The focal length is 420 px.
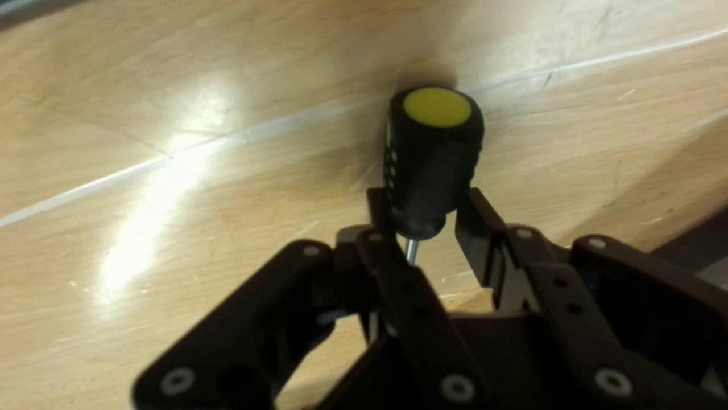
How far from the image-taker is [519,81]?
16.0 cm

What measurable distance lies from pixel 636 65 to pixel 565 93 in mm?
29

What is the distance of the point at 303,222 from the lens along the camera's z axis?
0.625 ft

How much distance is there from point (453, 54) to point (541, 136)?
0.065 meters

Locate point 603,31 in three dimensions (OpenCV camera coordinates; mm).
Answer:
(86, -64, 152)

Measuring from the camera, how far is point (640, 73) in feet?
0.557

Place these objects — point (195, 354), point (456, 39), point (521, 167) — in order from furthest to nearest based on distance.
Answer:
point (521, 167) → point (456, 39) → point (195, 354)

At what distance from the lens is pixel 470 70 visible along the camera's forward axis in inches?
5.98

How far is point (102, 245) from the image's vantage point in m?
0.179

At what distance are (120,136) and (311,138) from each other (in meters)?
0.065

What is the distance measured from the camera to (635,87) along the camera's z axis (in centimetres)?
17.4

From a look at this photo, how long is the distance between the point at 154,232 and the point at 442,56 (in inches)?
5.40

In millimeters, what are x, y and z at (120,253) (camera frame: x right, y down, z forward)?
(-108, 21, 184)

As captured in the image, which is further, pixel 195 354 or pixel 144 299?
pixel 144 299

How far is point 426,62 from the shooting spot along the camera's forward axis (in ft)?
0.478

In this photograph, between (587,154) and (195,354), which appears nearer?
(195,354)

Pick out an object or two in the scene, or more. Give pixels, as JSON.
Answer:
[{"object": "scratched wooden desk", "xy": [598, 114]}, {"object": "black screwdriver", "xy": [432, 159]}]

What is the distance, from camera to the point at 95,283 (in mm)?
195
